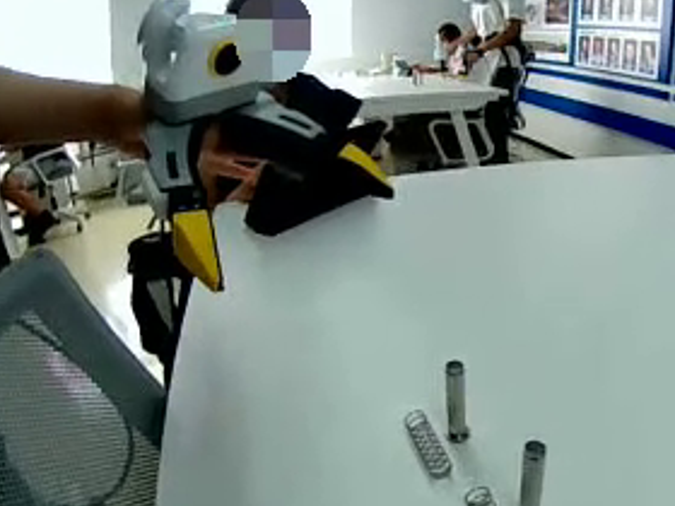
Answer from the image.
nearer the camera, the surface at x=608, y=234 or the pins at x=531, y=480:
The pins at x=531, y=480.
nearer the camera, the surface at x=529, y=348 or the surface at x=608, y=27:
The surface at x=529, y=348.
nearer the camera, the surface at x=427, y=10 or the surface at x=413, y=403:
The surface at x=413, y=403.
the surface at x=608, y=234–the pins at x=531, y=480 distance:
0.5 m.
